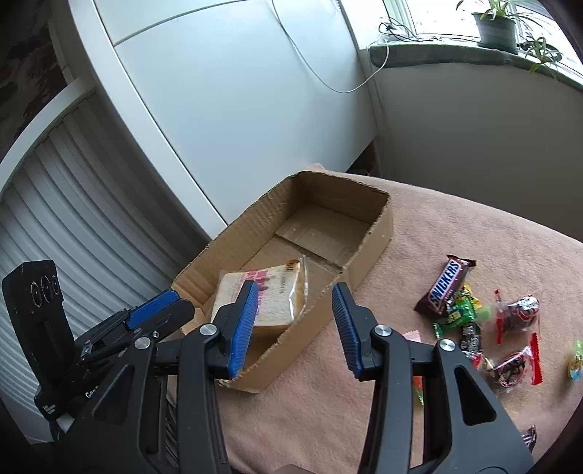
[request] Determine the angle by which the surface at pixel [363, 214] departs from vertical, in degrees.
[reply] 6 deg
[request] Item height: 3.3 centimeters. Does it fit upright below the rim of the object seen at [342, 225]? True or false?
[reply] true
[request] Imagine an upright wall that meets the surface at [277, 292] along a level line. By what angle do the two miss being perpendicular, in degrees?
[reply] 4 deg
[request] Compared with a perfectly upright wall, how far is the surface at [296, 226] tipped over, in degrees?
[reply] 88 deg
